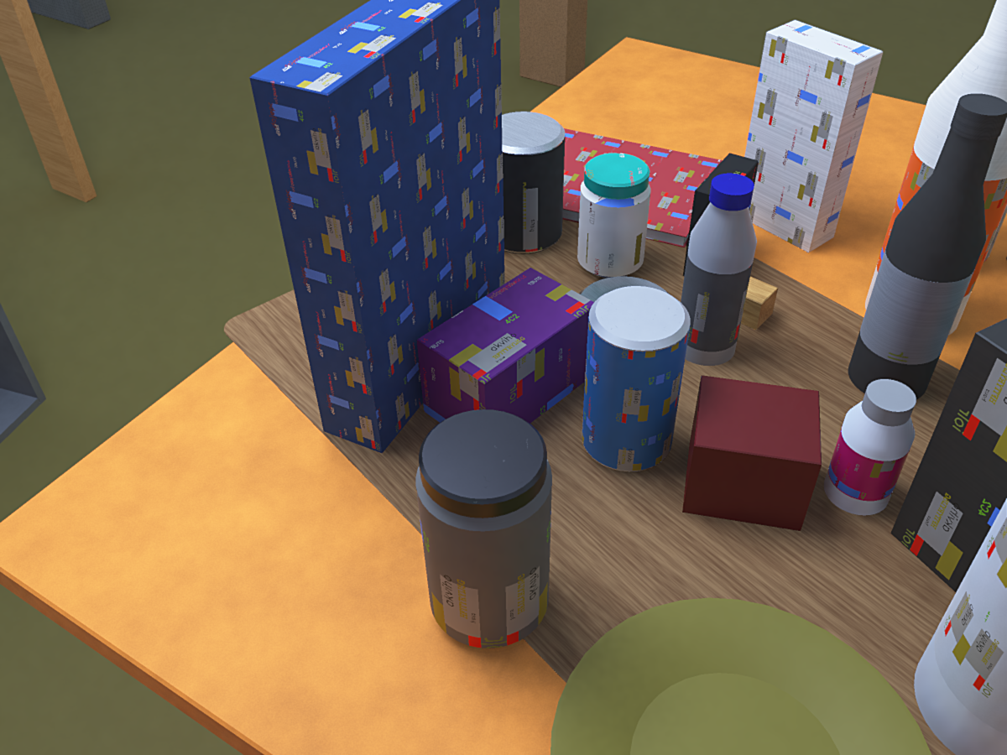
pixel (266, 679) observed depth - 55 cm
the box at (386, 194) depth (from camera) - 58 cm
distance camera to the can at (633, 377) - 60 cm
real distance the box at (386, 194) to the bottle at (931, 256) - 37 cm
